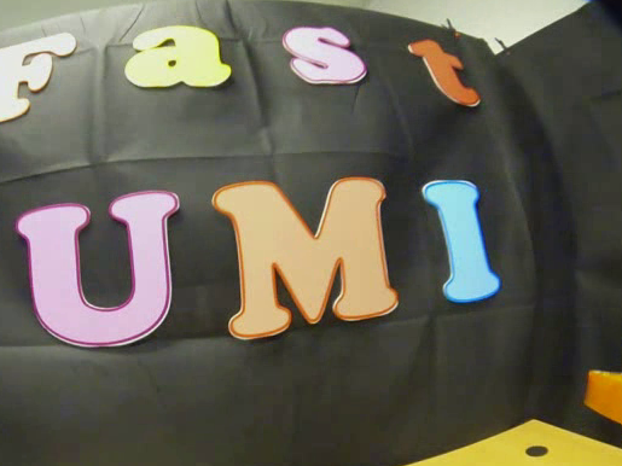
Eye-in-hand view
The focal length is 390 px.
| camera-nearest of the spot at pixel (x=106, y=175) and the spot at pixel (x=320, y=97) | The spot at pixel (x=106, y=175) |
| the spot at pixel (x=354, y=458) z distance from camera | 60.1cm |
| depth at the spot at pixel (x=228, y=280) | 60.8cm |
